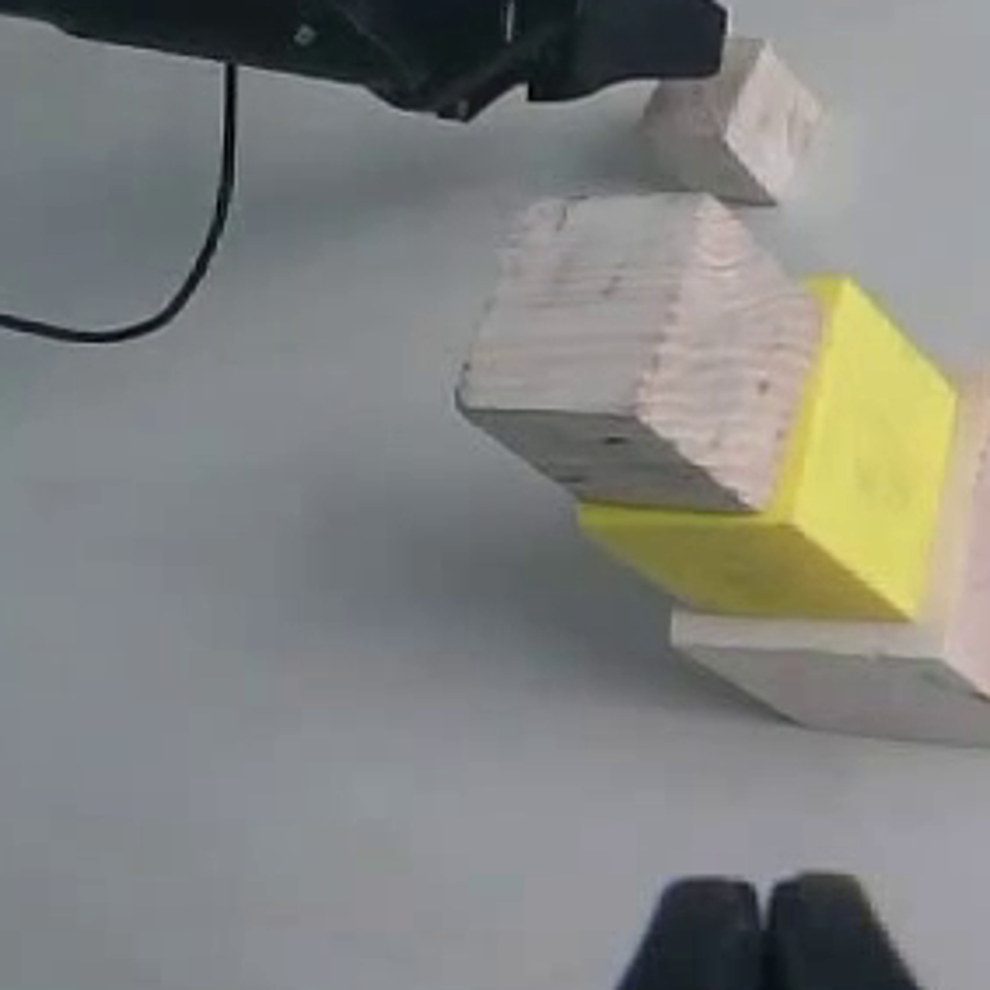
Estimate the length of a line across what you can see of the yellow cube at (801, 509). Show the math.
True size ≈ 8.2 cm
Endpoints: (699, 610), (940, 372)
Apparent size = √((940 − 699)² + (610 − 372)²) = 339 px
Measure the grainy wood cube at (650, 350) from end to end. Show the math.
True size ≈ 6.6 cm
Endpoints: (495, 301), (802, 398)
Apparent size = √((802 − 495)² + (398 − 301)²) = 322 px
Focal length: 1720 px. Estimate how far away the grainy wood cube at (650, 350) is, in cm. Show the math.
Depth = focal length × true size / apparent size = 1720 × 6.6 / 322 = 35.3 cm
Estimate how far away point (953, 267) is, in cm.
54.1
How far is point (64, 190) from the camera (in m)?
0.828
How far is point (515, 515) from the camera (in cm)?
59.4
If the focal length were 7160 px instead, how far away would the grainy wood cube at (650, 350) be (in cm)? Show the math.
Depth = focal length × true size / apparent size = 7160 × 6.6 / 322 = 146.8 cm
